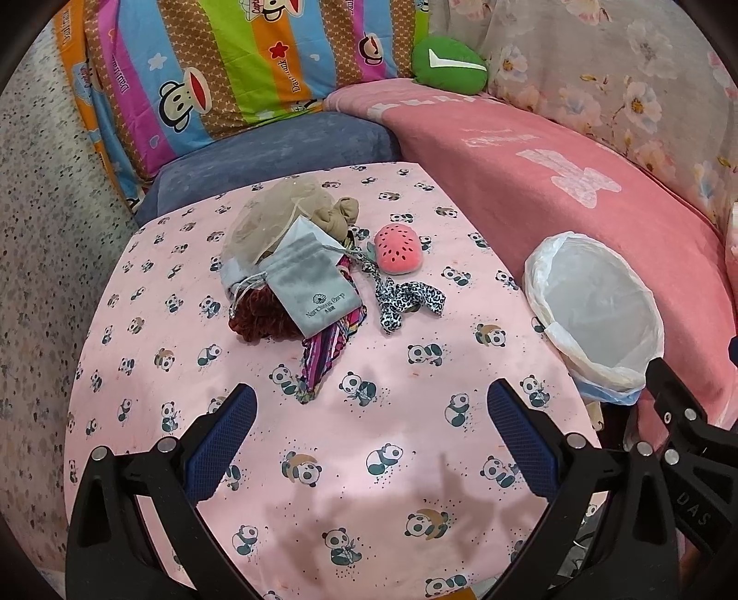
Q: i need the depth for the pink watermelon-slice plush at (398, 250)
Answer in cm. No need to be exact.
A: about 33 cm
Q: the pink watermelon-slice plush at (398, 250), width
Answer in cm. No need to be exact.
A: about 6 cm
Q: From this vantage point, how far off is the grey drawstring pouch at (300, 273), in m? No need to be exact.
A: about 0.29 m
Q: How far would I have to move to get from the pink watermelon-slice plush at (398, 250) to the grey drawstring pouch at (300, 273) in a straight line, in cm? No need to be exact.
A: about 12 cm
